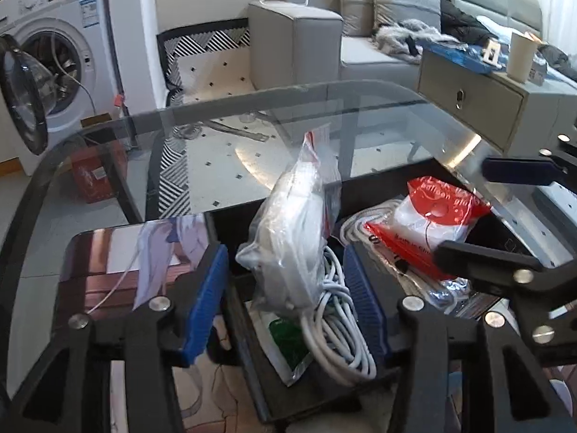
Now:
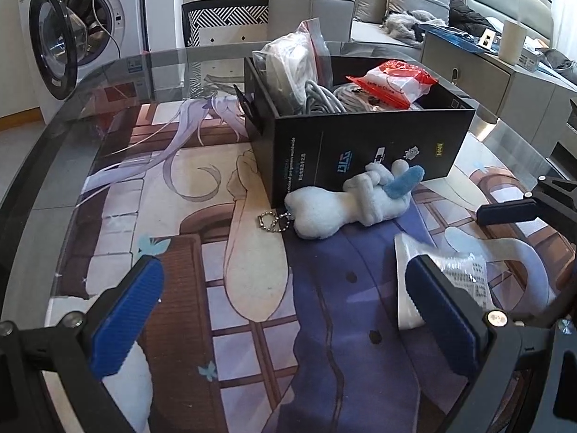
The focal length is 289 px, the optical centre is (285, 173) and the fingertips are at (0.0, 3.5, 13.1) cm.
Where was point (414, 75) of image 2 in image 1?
[462, 217]
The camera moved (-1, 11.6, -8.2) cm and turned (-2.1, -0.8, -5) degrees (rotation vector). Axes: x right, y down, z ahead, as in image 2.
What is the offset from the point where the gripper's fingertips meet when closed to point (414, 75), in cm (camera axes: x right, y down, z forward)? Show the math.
Match in image 1: (462, 217)
Lens distortion: too large to triangulate
Depth by eye ≈ 22.9 cm
Right of the camera ≈ 11.5 cm
Down from the camera ≈ -8.7 cm
Offset = (right, down, depth) − fingertips = (11.5, -8.7, 22.9) − (0.0, 3.5, 13.1) = (11.5, -12.2, 9.8) cm
Between the fingers? no
